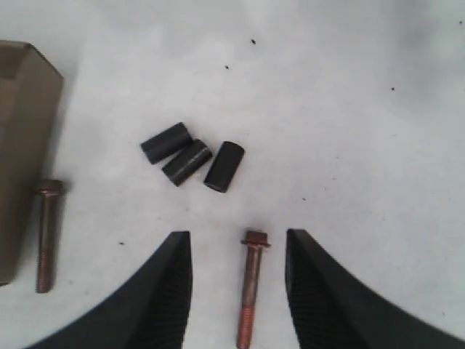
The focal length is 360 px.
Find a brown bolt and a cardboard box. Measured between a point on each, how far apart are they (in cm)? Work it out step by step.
Brown bolt: at (51, 189), depth ≈ 22.9 cm
Cardboard box: at (31, 83), depth ≈ 22.7 cm
Gap in the image plane ≈ 6.7 cm
Depth gap = 22.9 - 22.7 = 0.2 cm
Straight-line distance = sqrt(gap in the image plane^2 + depth gap^2) = sqrt(6.7^2 + 0.2^2) = 6.7 cm
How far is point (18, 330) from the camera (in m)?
0.225
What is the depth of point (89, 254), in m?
0.236
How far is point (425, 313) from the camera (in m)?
0.238
